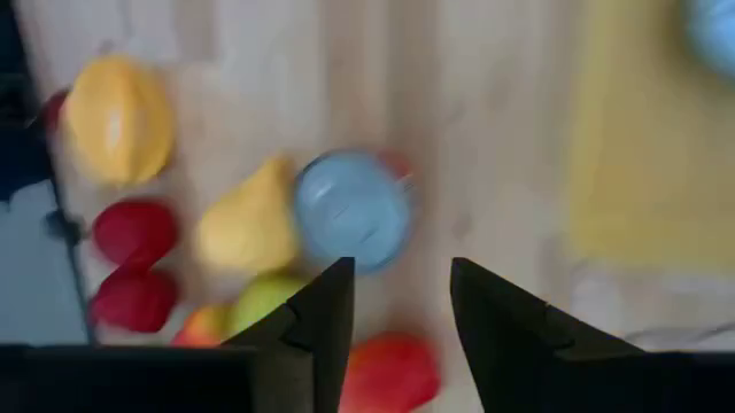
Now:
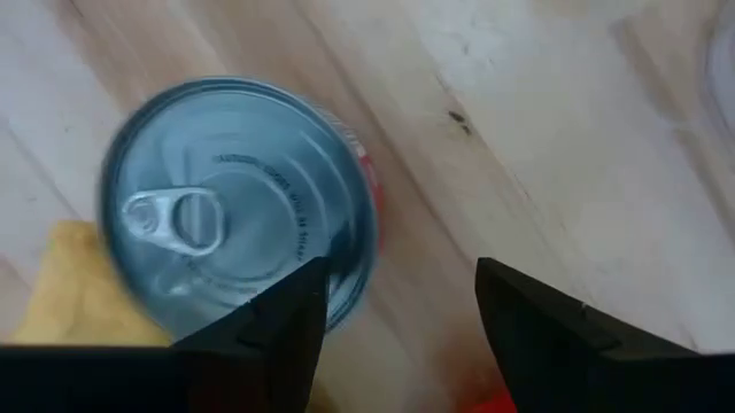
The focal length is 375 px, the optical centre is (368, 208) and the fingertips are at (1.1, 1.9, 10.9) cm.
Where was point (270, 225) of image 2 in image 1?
[354, 226]
